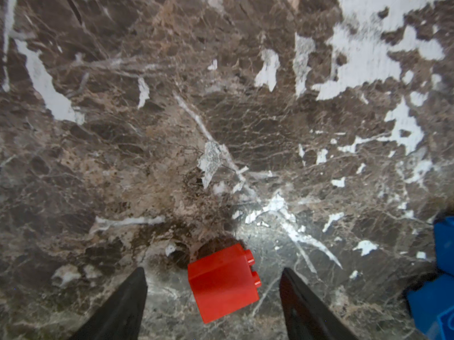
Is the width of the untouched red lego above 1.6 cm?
Yep.

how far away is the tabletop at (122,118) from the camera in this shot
11.5 cm.

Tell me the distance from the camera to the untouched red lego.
11.8 cm.

